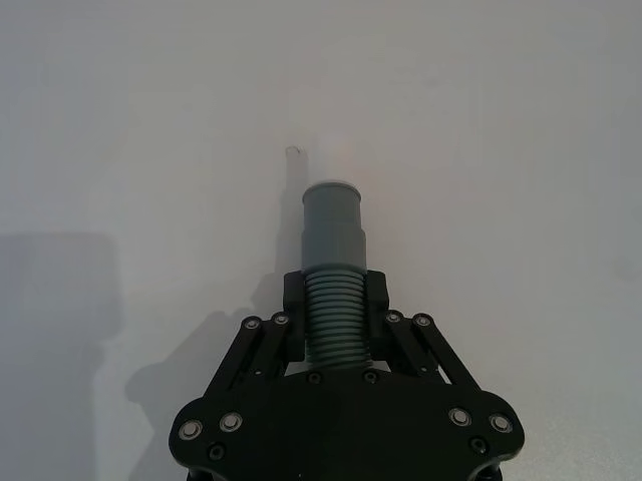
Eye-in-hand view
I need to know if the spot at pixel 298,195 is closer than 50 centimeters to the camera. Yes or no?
Yes
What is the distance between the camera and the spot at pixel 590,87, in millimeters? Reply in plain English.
The z-distance from the camera to the spot at pixel 590,87 is 252 millimeters.
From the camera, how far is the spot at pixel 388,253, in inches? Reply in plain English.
The range from the camera to the spot at pixel 388,253 is 7.4 inches.
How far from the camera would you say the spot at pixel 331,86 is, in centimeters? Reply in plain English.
Measured from the camera, the spot at pixel 331,86 is 22.1 centimeters away.
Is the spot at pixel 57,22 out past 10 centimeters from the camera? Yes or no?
Yes
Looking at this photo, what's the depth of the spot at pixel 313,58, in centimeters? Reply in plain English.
Looking through the camera, the spot at pixel 313,58 is about 22.7 centimeters away.
